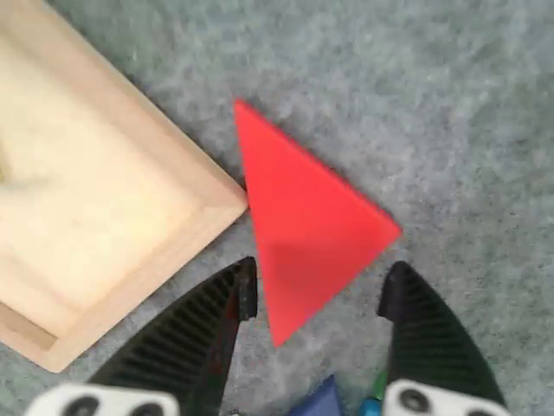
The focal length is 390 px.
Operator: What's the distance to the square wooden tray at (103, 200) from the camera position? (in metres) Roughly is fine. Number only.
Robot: 0.13
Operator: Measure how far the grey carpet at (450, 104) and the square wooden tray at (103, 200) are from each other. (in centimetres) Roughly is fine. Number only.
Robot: 12
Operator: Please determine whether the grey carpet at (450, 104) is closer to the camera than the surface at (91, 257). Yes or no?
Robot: yes
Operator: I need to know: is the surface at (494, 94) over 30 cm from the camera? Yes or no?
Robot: no
